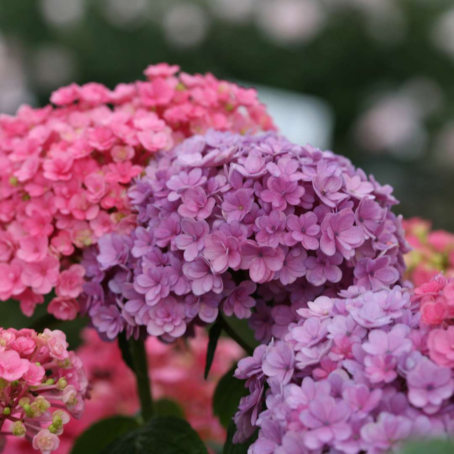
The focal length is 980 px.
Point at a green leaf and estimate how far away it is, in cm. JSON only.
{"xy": [228, 397], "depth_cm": 55.2}
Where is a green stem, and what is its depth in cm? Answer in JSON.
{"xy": [142, 377], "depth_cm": 57.2}
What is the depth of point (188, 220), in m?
0.48
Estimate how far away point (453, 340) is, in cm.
41.1
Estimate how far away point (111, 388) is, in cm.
70.9
